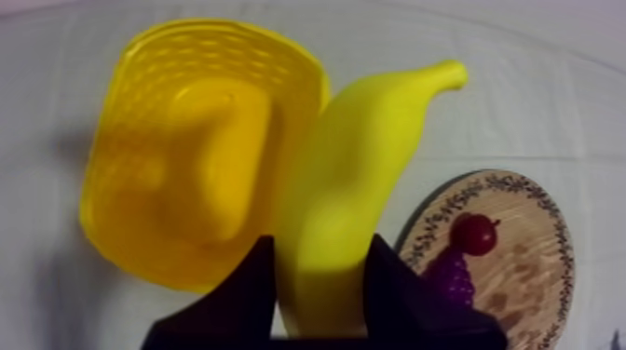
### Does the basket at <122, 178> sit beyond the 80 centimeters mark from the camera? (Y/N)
N

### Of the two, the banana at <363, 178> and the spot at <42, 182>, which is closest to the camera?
the banana at <363, 178>

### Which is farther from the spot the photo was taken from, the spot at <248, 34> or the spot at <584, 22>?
the spot at <584, 22>

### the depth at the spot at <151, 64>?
30.5 centimeters

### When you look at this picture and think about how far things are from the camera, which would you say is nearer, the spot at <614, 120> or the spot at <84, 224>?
the spot at <84, 224>

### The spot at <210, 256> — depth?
34.9 centimeters

